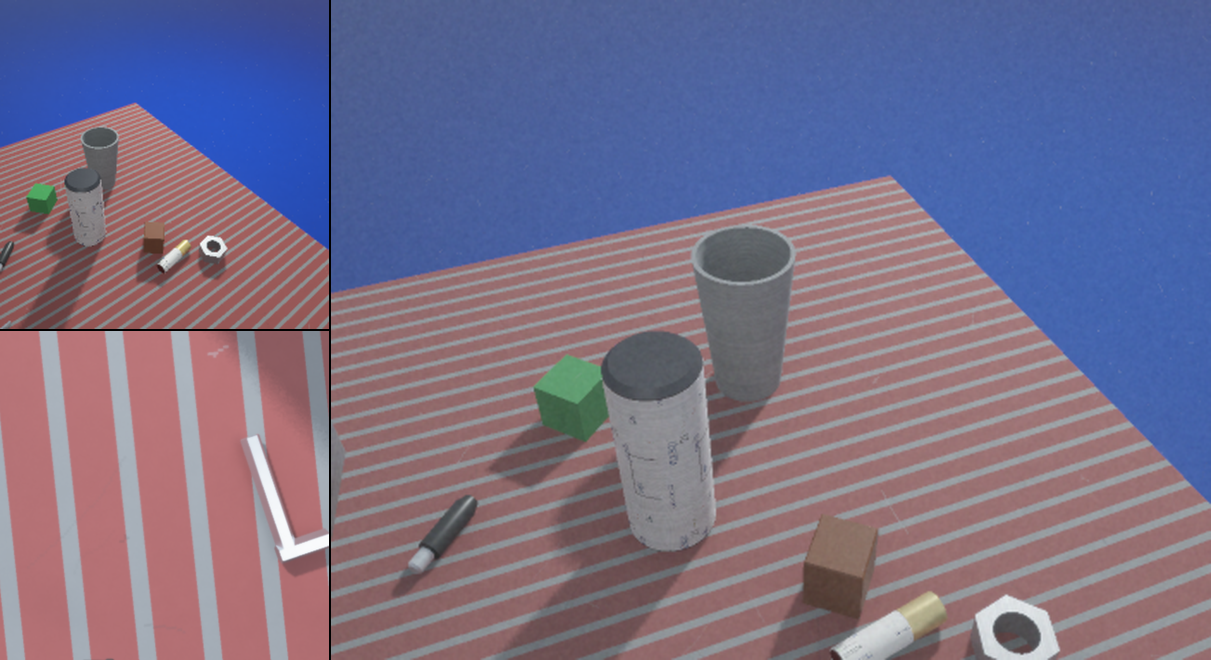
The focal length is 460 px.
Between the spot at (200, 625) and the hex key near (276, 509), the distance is 0.039 m.
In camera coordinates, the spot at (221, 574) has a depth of 0.134 m.
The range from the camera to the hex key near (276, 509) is 0.129 m.
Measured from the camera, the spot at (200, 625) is 0.134 m away.
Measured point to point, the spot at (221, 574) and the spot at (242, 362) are 0.061 m apart.
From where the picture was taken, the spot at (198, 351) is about 0.131 m away.
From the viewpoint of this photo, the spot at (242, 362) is 0.132 m away.
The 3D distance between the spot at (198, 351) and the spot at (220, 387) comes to 0.012 m.
